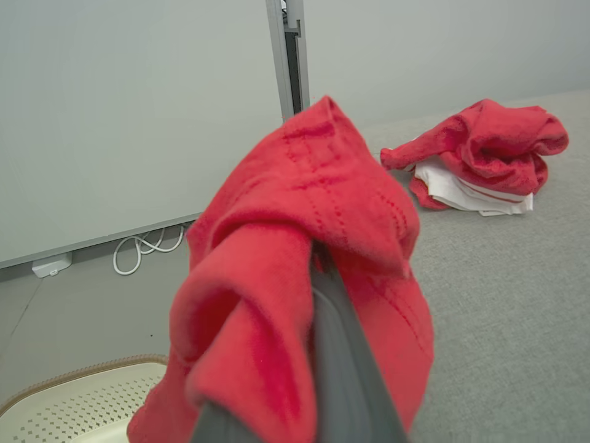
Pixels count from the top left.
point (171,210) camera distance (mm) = 820
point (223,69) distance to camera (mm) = 642
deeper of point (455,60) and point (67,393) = point (455,60)
